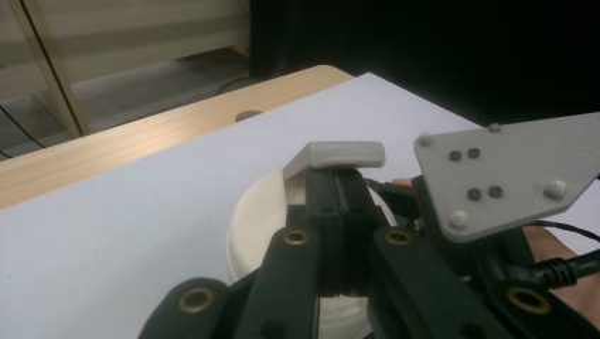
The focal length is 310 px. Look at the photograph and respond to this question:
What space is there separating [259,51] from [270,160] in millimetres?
1376

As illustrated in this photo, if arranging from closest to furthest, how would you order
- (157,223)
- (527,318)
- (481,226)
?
1. (527,318)
2. (481,226)
3. (157,223)

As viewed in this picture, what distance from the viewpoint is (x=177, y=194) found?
0.30 metres

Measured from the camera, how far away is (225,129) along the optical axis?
1.242 feet

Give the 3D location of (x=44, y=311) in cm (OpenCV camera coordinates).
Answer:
(-17.4, 9.7, 20.8)

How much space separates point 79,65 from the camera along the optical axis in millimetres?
1198

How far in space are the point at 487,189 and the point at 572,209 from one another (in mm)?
324

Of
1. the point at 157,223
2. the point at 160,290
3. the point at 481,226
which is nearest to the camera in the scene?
the point at 481,226

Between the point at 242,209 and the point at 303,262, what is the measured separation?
0.08 meters

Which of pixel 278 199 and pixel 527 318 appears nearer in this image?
pixel 527 318

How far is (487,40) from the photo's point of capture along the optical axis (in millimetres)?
694

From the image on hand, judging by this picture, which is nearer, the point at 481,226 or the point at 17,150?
the point at 481,226

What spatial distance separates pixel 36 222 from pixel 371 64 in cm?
95.8

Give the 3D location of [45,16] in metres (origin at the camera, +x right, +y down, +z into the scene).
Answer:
(-0.875, -0.530, 1.051)

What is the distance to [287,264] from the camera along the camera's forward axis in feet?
0.21

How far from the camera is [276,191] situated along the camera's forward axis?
14.7 cm

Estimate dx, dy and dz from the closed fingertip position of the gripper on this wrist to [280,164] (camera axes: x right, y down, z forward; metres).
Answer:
(-0.031, -0.013, 0.230)

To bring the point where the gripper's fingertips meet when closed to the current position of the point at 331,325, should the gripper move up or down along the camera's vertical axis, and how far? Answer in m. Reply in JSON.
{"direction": "down", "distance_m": 0.043}

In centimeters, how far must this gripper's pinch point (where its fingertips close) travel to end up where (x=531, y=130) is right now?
8.7

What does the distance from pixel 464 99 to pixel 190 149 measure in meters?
0.71

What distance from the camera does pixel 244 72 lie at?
6.233 feet

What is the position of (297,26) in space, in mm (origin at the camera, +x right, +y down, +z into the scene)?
(-10, -588, 1251)

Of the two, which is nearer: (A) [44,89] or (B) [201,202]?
(B) [201,202]

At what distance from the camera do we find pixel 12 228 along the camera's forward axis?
250 millimetres

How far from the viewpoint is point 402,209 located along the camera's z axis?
0.582ft

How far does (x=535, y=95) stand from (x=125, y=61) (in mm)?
1449

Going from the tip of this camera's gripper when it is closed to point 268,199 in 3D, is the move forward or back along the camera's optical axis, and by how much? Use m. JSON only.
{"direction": "forward", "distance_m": 0.027}
